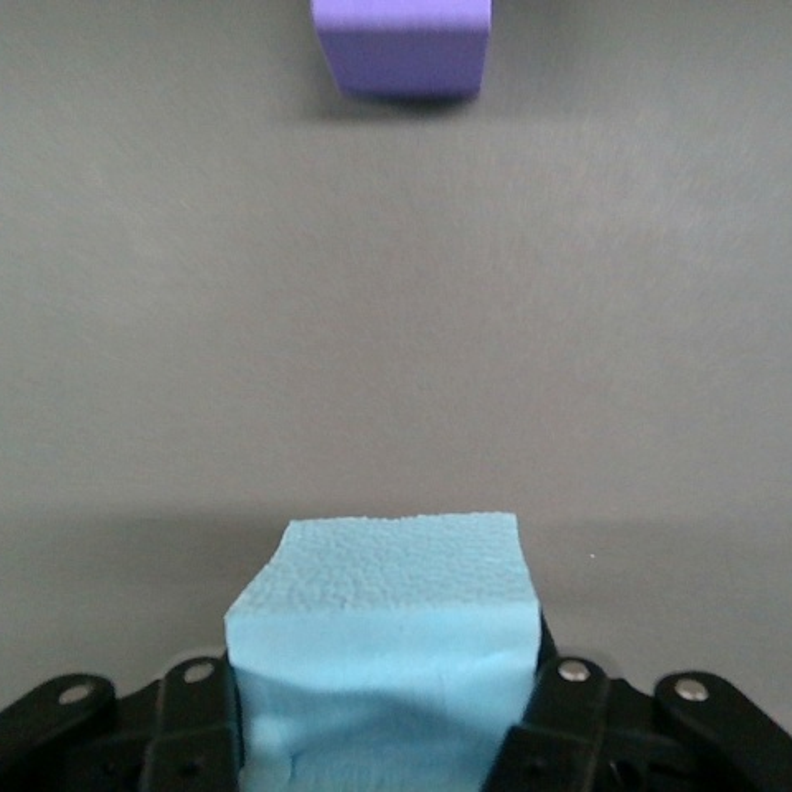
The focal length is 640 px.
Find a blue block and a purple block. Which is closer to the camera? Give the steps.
Blue block: at (383, 639), depth: about 13.0 cm
Purple block: at (390, 48), depth: about 23.6 cm
Comparison: 13.0 < 23.6
Closer: blue block
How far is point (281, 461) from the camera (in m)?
0.285
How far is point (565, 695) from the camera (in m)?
0.109
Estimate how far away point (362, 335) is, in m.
0.281
